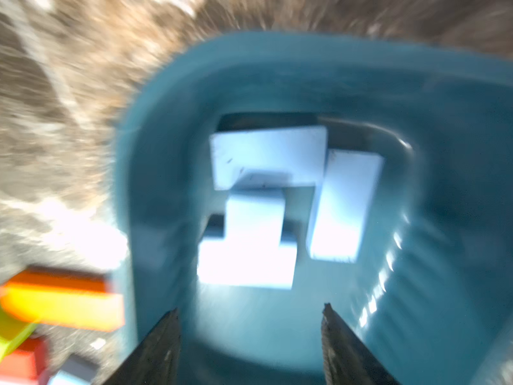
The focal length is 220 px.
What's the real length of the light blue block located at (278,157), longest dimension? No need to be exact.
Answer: From one end to the other, the light blue block located at (278,157) is roughly 61 mm.
